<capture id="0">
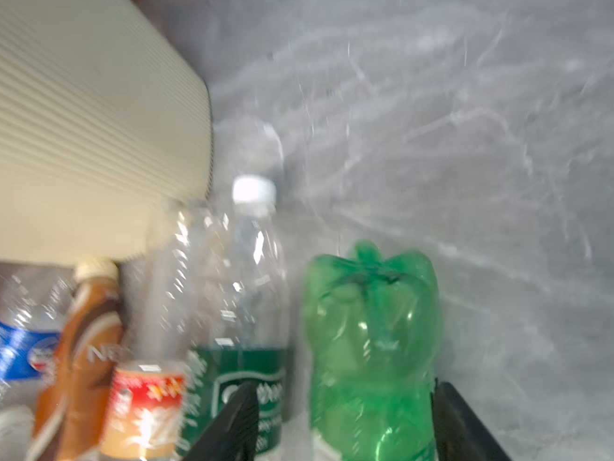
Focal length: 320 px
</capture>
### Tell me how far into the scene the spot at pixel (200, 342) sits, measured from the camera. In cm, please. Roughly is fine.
Around 21 centimeters.

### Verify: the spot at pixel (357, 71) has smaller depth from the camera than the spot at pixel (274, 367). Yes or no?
No

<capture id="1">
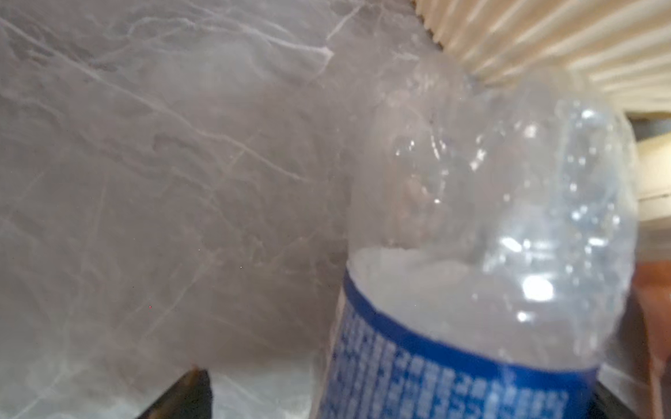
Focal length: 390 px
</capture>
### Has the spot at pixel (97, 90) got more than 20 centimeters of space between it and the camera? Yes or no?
No

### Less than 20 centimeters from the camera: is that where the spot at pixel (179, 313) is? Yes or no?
Yes

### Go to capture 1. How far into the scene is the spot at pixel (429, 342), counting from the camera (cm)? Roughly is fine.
It's roughly 6 centimeters from the lens.

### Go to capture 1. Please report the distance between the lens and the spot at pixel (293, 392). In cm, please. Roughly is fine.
13 centimeters from the camera.

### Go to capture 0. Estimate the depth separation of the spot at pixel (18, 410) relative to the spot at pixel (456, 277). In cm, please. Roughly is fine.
11 centimeters, approximately.

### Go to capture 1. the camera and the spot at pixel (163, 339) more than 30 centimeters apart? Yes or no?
No

